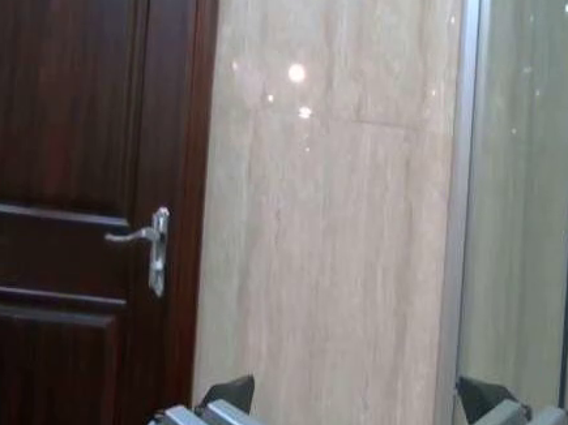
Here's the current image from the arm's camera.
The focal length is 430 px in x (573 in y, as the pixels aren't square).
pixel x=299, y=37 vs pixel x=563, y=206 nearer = pixel x=563, y=206
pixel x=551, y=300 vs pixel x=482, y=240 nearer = pixel x=551, y=300
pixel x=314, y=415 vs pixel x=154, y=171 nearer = pixel x=314, y=415
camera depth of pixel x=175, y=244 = 87 centimetres
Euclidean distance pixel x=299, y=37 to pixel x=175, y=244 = 40 centimetres
